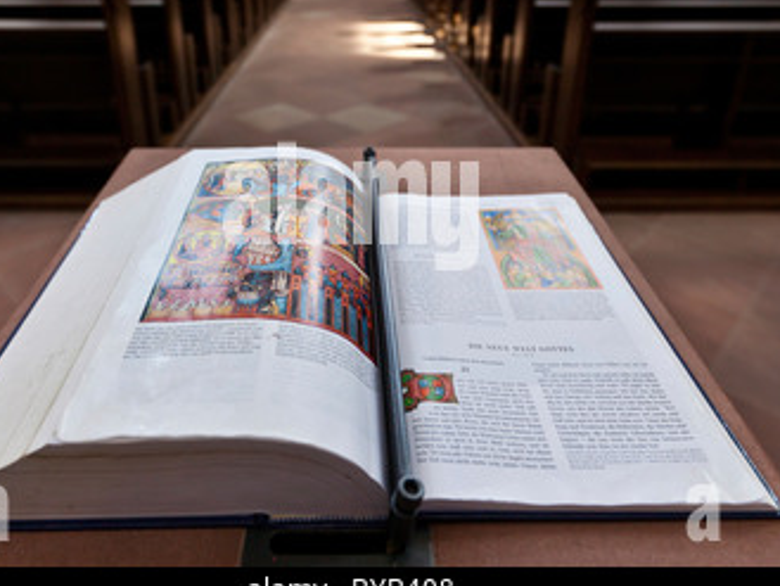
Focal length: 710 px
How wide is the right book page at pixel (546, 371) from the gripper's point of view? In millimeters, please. 186 millimeters
